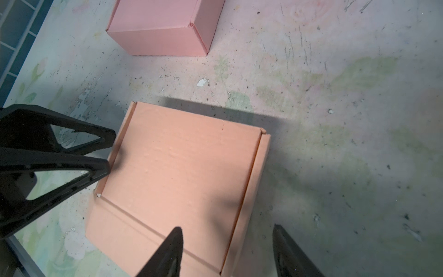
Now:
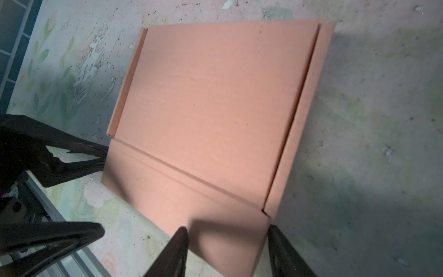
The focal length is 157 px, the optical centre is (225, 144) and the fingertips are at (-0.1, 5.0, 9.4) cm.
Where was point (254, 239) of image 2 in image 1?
out of view
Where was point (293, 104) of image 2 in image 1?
[242, 190]
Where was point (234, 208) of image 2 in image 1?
[199, 270]
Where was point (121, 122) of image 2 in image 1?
[108, 183]
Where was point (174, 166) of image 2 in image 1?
[153, 229]
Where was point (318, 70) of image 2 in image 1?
[259, 168]
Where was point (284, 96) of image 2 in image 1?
[237, 183]
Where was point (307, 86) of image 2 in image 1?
[252, 179]
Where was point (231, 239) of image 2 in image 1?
out of view
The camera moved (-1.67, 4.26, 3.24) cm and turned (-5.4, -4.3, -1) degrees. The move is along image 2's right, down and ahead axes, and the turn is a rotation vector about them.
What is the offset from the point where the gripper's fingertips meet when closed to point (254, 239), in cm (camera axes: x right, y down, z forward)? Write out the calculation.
Match in image 1: out of view, so can't triangulate
Estimated depth ≈ 8.3 cm
Right of the camera ≈ 1.6 cm
Down from the camera ≈ 4.7 cm
From the fingertips = (right, down, depth) - fingertips = (1.6, 4.7, 8.3) - (-0.1, 5.0, 9.4) = (1.7, -0.3, -1.1) cm
Would the fingertips close on that exact spot? yes
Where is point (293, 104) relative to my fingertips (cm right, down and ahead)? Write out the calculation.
Match in image 1: (242, 190)
Lens distortion: small, but non-square pixels can throw off triangulation
Estimated depth ≈ 8.3 cm
Right of the camera = (x - centre x) × depth / focal length = (293 - 225) × 8.3 / 157 = 3.6 cm
Down from the camera = (y - centre y) × depth / focal length = (104 - 144) × 8.3 / 157 = -2.1 cm
From the fingertips = (right, down, depth) - fingertips = (3.6, -2.1, 8.3) - (-0.1, 5.0, 9.4) = (3.7, -7.1, -1.1) cm
Would the fingertips close on that exact spot? no
